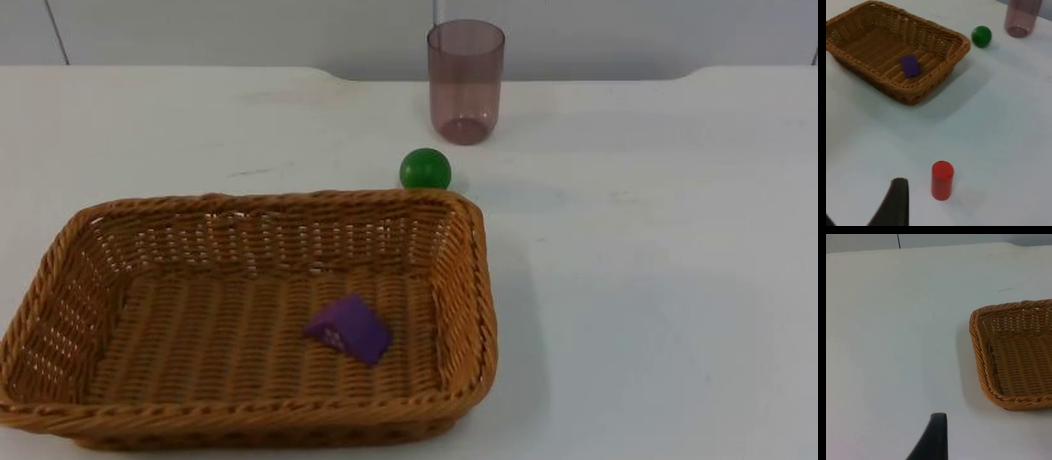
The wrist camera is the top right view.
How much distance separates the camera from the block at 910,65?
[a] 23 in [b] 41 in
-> a
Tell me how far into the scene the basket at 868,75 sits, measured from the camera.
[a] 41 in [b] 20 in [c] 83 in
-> b
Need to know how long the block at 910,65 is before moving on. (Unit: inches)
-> 2 in
